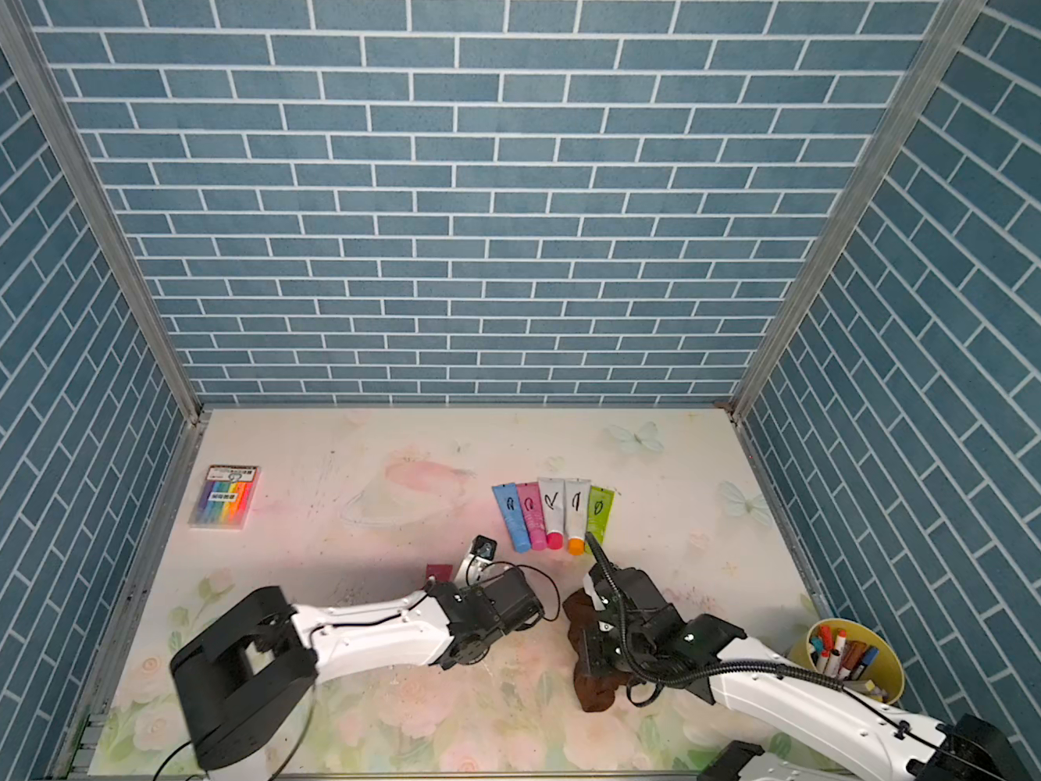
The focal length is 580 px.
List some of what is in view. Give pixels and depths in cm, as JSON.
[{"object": "white orange-capped toothpaste tube", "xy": [577, 491], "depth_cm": 107.4}, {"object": "magenta toothpaste tube", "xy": [529, 492], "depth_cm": 108.7}, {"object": "white pink-capped toothpaste tube", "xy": [551, 490], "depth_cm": 108.3}, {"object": "rainbow highlighter pen pack", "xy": [224, 500], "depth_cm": 106.3}]
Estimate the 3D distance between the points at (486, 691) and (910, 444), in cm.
70.4
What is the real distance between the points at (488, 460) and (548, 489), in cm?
13.9
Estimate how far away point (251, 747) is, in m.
0.47
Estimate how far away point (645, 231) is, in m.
0.96
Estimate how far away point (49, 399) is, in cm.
82.5
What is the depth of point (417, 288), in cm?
105.1
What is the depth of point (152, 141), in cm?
84.9
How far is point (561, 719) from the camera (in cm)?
83.6
